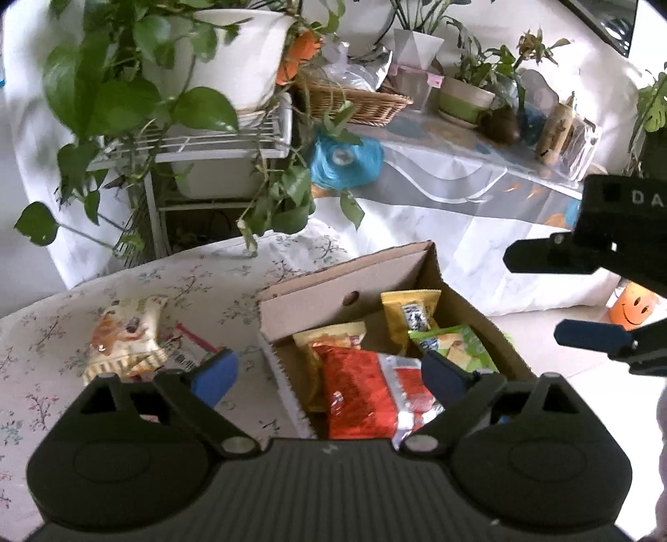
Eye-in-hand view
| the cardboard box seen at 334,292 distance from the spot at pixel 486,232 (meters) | 0.418 |
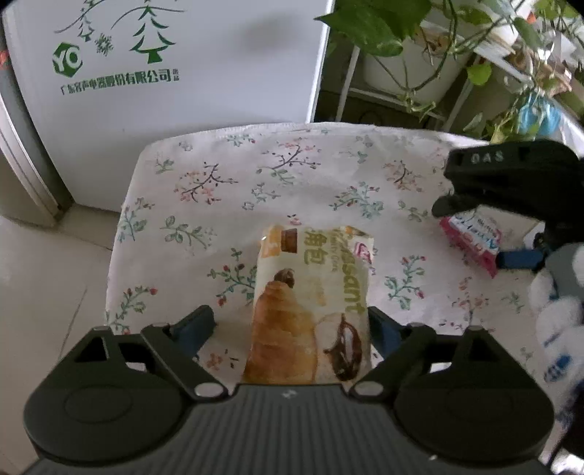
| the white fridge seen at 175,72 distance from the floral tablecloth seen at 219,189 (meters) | 0.162 |
